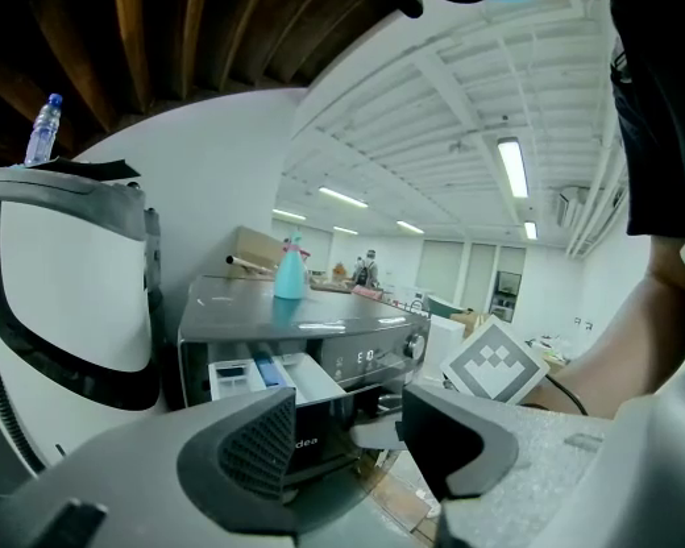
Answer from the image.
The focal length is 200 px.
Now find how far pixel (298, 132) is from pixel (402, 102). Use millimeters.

1245 millimeters

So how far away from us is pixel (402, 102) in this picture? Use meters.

1.612 meters

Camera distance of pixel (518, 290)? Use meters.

4.081 meters

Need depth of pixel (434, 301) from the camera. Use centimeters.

495.8 centimeters

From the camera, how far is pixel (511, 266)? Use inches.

167.5 inches

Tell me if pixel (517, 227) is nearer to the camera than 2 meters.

No

